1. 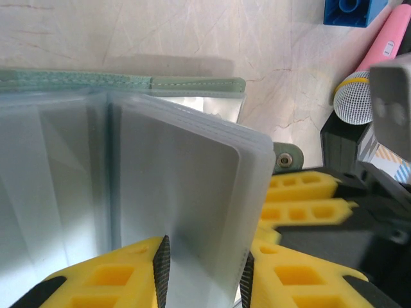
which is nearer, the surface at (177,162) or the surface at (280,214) the surface at (177,162)
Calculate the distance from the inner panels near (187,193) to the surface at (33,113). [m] 0.052 metres
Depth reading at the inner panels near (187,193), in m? 0.078 metres
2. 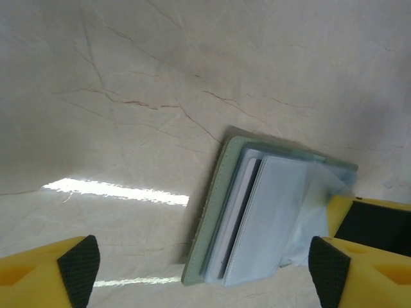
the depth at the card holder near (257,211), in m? 0.163 metres
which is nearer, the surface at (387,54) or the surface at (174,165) the surface at (174,165)
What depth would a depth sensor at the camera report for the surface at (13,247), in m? 0.117 metres
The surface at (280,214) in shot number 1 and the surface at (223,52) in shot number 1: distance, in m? 0.087 metres
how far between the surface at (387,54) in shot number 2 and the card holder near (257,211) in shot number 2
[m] 0.160 metres
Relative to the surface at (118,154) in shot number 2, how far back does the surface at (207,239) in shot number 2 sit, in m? 0.047 metres
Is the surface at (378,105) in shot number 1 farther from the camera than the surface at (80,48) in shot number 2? yes
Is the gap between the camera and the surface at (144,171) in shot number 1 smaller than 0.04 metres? no
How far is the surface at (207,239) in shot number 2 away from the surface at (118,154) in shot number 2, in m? 0.087 metres
